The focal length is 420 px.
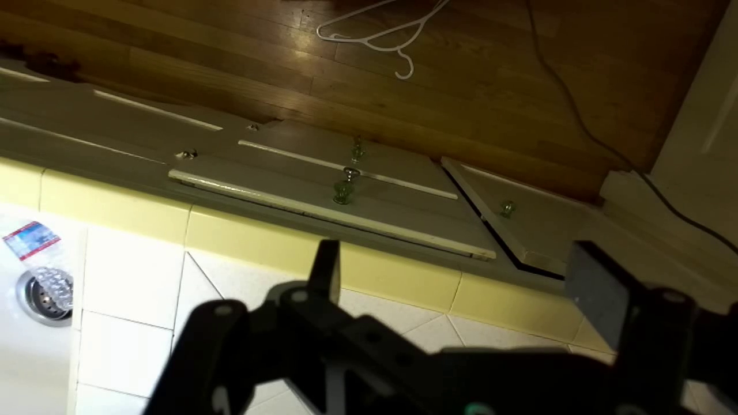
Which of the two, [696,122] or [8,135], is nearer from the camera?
[8,135]

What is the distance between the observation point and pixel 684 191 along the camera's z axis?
981 mm

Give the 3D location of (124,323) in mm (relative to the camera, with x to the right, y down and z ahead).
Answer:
(-278, 129, 475)

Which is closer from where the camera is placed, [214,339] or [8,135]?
[214,339]

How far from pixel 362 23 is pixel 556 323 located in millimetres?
868

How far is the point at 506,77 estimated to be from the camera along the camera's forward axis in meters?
1.096

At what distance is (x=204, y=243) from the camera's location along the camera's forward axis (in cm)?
44.0

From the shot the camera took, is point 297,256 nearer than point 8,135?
Yes

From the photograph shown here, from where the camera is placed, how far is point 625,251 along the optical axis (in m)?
0.723

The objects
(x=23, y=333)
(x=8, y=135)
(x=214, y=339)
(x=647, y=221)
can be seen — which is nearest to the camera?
(x=214, y=339)

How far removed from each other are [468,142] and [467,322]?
77.2 cm

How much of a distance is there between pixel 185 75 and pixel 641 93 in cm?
118.9

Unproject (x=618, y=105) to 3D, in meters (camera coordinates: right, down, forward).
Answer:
(0.645, -0.271, 1.110)

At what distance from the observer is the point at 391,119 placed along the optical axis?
44.93 inches

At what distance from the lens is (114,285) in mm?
458

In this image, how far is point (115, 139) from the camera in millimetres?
581

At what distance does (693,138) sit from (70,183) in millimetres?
1227

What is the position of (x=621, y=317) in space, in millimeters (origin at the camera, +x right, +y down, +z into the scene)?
(75, 32, 126)

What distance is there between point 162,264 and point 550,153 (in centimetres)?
102.9

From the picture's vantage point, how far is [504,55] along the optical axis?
1.077m

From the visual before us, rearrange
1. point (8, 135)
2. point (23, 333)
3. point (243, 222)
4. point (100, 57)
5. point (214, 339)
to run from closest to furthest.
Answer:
point (214, 339) < point (243, 222) < point (8, 135) < point (23, 333) < point (100, 57)

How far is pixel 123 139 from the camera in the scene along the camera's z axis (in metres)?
0.593

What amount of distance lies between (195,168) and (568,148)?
98.5cm
